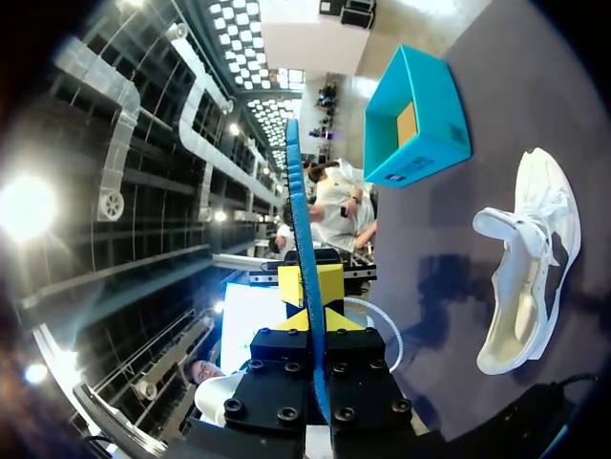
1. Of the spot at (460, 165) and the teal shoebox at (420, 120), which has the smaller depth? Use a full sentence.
The nearer to the camera, of the spot at (460, 165) and the teal shoebox at (420, 120), is the teal shoebox at (420, 120).
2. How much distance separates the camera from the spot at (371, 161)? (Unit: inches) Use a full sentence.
The distance from the camera to the spot at (371, 161) is 25.7 in.
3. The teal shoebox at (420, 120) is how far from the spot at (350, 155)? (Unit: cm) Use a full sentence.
The segment joining the spot at (350, 155) and the teal shoebox at (420, 120) has a length of 451.7 cm.
